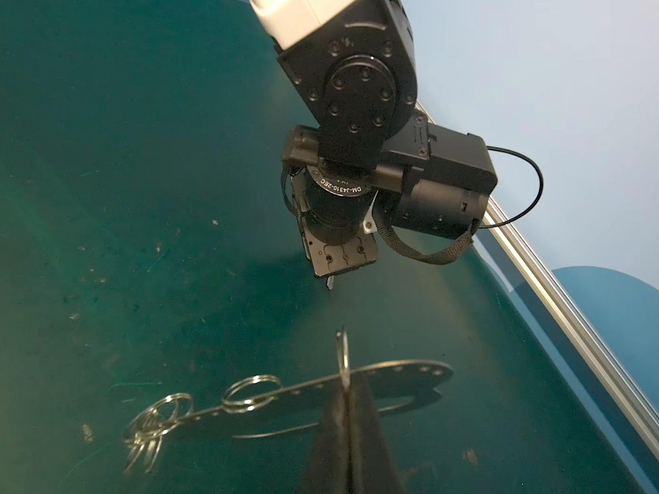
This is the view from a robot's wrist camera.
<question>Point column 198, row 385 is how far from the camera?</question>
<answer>Around 27.6 centimeters</answer>
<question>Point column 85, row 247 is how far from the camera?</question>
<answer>Around 28.5 centimeters</answer>
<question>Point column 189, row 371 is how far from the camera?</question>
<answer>Around 27.9 centimeters</answer>
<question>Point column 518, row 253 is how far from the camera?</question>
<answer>Around 52.6 centimeters</answer>
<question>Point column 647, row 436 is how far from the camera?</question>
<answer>Around 44.7 centimeters</answer>
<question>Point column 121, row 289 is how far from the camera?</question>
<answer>Around 28.3 centimeters</answer>
